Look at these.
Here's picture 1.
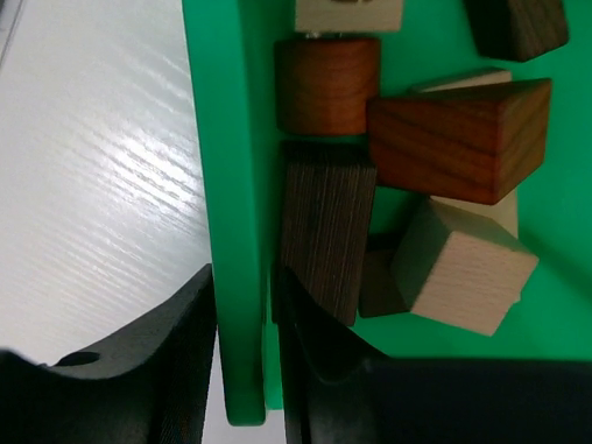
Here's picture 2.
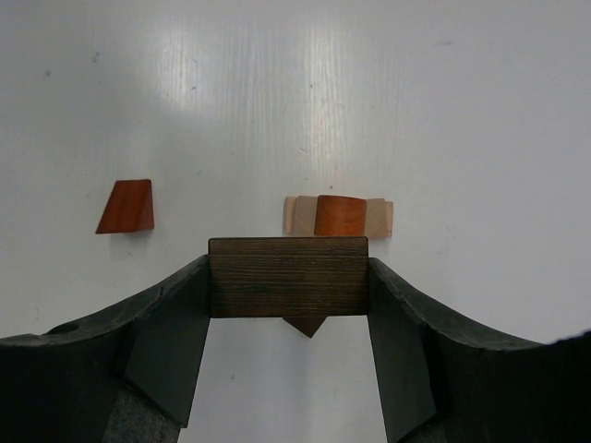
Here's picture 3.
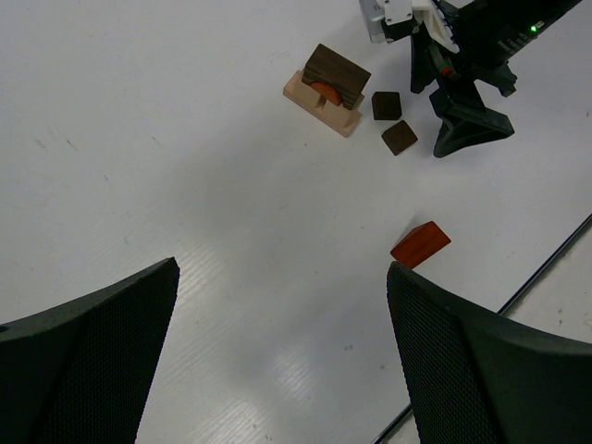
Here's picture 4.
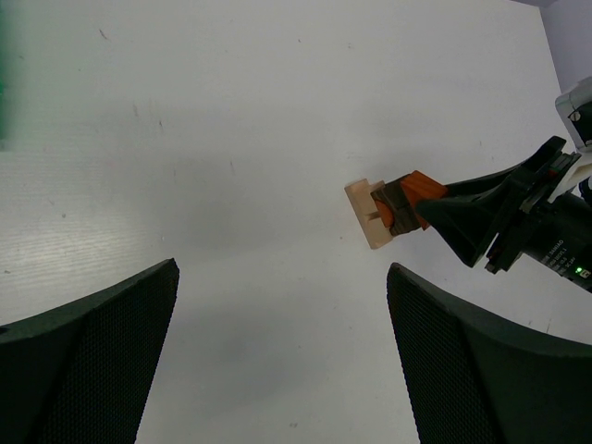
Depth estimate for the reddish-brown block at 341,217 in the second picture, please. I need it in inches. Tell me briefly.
Depth: 10.0 in.

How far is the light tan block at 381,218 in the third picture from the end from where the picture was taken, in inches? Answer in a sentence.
The camera is 10.7 in from the light tan block at 381,218 in the third picture from the end.

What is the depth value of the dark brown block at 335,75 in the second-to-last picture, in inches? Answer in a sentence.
The depth is 13.5 in.

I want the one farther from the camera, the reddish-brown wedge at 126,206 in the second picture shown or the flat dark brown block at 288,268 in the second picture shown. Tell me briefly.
Farther: the reddish-brown wedge

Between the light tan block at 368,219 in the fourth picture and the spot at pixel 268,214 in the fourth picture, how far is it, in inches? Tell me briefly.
Around 5.1 in, point to point.

